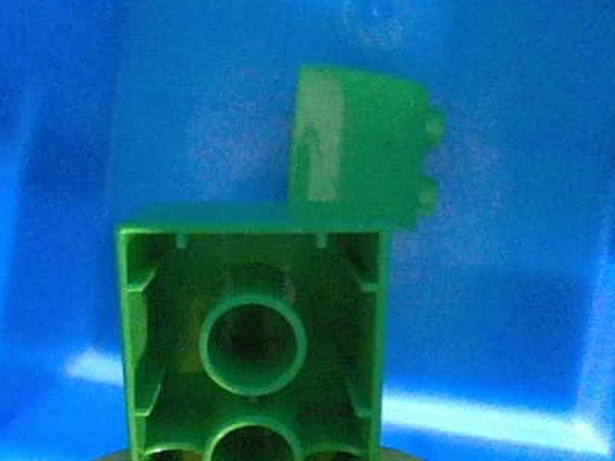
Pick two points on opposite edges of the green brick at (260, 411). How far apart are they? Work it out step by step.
Actual size ≈ 3.1 cm
Edges: (128, 411), (379, 411)
Size in pixels = 379 − 128 = 251 px
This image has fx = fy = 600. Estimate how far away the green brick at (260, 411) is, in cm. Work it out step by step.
Depth = focal length × actual size ÷ size in pixels = 600 × 3.1 ÷ 251 = 7.4 cm
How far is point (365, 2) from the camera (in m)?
0.14
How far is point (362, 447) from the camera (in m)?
0.08
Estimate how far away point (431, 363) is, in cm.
15.1
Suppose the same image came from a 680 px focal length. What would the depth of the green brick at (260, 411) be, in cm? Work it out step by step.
Depth = focal length × actual size ÷ size in pixels = 680 × 3.1 ÷ 251 = 8.4 cm
